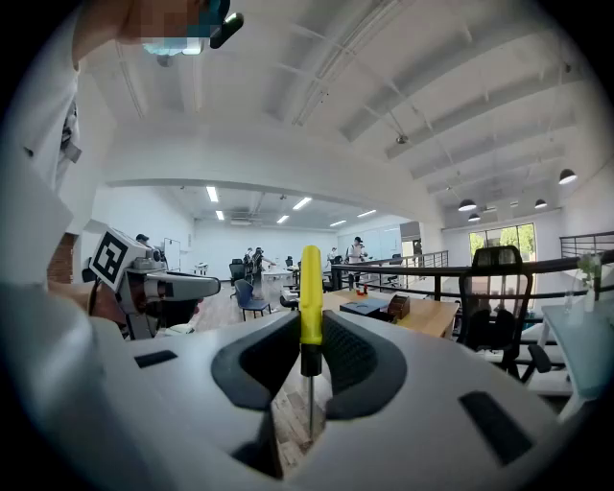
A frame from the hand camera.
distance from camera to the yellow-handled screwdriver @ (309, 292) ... 0.11 m
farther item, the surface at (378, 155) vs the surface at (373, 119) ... the surface at (378, 155)
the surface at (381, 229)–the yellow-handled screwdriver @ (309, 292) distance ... 6.36 m
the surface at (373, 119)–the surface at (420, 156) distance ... 2.35 m
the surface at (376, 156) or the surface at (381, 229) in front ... the surface at (376, 156)
